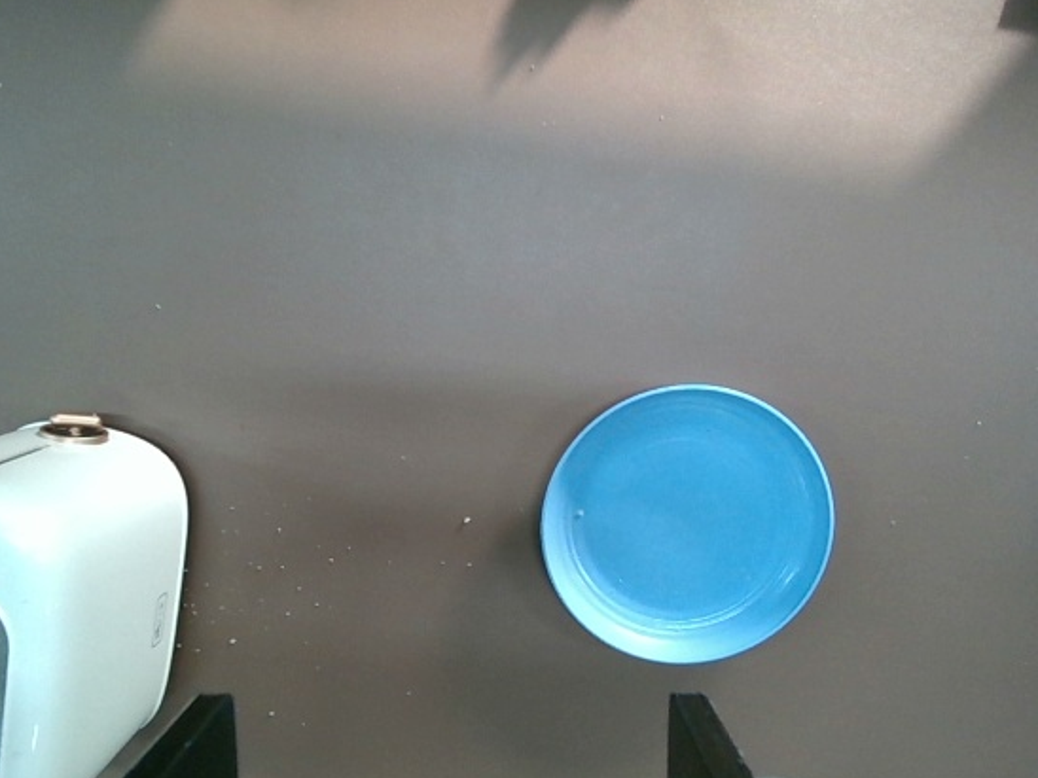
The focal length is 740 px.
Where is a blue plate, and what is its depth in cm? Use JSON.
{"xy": [686, 523], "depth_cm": 51.7}
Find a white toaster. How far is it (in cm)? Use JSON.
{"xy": [52, 616], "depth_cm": 37.4}
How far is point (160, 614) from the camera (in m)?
0.494
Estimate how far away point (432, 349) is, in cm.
50.4
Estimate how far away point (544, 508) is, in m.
0.498
